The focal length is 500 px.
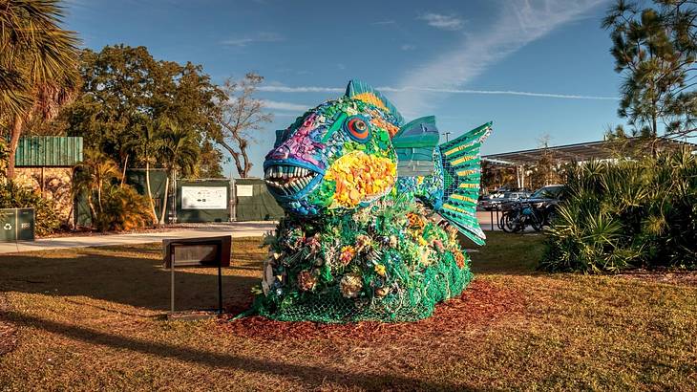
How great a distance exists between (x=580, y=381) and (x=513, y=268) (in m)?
6.09

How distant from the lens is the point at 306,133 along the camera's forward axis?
5.00 metres

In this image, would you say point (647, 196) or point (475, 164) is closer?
point (475, 164)

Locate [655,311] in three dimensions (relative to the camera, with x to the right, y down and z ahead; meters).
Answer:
(3.69, 1.38, 6.00)

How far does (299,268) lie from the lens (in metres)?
5.41

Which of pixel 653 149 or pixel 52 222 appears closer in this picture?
pixel 653 149

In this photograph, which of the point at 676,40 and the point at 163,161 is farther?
the point at 163,161

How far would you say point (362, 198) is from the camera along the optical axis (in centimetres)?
511

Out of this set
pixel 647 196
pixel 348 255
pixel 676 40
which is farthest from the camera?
pixel 676 40

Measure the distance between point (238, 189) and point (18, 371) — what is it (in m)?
20.1

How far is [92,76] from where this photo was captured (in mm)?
26391

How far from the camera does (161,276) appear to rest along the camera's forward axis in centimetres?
968

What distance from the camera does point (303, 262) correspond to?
5379 millimetres

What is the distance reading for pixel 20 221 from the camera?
53.4 feet

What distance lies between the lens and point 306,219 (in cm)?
543

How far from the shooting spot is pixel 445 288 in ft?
20.6

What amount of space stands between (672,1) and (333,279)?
1368cm

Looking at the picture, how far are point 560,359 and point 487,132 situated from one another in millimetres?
3137

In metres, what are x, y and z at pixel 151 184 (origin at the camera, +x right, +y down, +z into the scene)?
(-8.88, -0.54, 22.52)

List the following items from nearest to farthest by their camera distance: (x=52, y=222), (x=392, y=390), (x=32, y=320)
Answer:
(x=392, y=390)
(x=32, y=320)
(x=52, y=222)

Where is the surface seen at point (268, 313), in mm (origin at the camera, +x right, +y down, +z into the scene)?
(-923, 1354, 5785)

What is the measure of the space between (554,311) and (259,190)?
20051 mm

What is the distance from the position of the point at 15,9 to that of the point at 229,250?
168 inches
